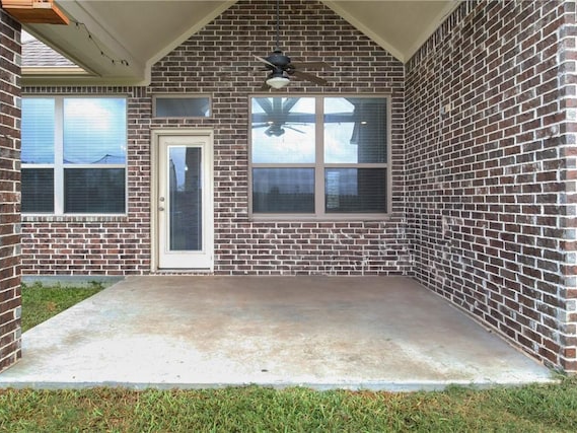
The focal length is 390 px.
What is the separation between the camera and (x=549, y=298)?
2807mm

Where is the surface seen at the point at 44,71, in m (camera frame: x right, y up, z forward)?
(-3.34, 1.98, 5.25)

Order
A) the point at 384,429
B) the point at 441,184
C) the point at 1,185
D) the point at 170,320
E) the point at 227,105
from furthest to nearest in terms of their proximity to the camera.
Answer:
the point at 227,105 > the point at 441,184 > the point at 170,320 > the point at 1,185 > the point at 384,429

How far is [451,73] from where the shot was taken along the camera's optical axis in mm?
4391

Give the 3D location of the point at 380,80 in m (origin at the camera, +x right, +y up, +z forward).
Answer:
(1.39, 2.05, 5.93)

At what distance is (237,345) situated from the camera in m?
3.09

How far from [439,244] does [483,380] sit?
2.42 m

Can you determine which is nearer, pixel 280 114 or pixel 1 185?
pixel 1 185

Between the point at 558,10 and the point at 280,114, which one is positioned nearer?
the point at 558,10

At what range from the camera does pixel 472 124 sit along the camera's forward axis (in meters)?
3.95

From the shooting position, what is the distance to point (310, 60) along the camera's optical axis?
5.89 meters

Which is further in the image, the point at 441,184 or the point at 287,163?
the point at 287,163

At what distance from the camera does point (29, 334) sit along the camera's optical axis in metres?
3.33

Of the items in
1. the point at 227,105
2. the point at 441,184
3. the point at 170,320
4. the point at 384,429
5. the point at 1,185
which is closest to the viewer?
the point at 384,429

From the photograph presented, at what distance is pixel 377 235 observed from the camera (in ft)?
19.4

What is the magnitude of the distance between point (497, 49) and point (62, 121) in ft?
18.6

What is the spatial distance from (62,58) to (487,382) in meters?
6.18

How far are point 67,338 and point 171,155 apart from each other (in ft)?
10.9

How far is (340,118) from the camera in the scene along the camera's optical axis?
5963mm

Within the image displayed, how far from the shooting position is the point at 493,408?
2252 millimetres

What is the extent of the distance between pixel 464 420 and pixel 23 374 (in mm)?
2740

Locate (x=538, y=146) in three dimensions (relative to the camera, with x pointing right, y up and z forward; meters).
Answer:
(1.84, 0.52, 2.92)

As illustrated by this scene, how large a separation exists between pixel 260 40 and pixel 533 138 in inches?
166
